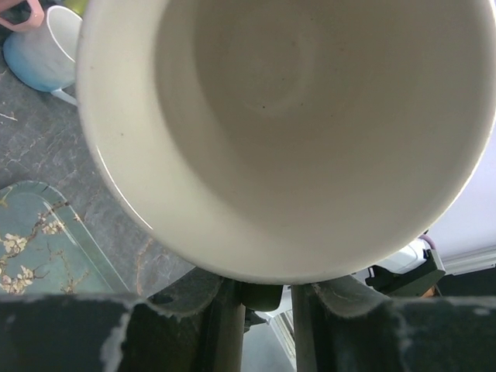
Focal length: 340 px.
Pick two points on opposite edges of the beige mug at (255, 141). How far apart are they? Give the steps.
Physical span ≈ 8.6 cm
Opposite edges: (87, 141), (487, 141)
Apparent span = 487 − 87 = 400 px
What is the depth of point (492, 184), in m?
0.756
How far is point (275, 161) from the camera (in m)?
0.110
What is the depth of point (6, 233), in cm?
36.4
